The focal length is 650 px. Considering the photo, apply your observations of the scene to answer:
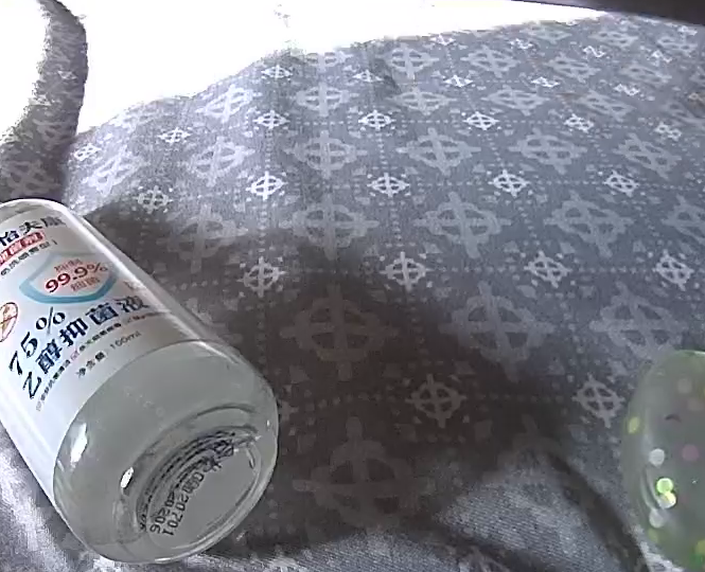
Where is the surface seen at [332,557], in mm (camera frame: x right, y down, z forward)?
(-4, 48, 106)

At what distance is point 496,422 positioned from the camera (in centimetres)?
12.2

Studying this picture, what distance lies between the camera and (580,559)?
0.102 meters

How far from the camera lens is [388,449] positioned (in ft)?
0.394

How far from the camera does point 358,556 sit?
4.18 inches

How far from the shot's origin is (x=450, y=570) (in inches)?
4.07

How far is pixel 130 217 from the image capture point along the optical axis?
0.584 ft

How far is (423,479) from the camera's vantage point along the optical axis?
115 mm

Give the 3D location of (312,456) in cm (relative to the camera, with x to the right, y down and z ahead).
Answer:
(-0.8, 3.2, 12.0)

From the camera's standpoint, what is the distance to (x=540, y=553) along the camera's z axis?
0.340ft

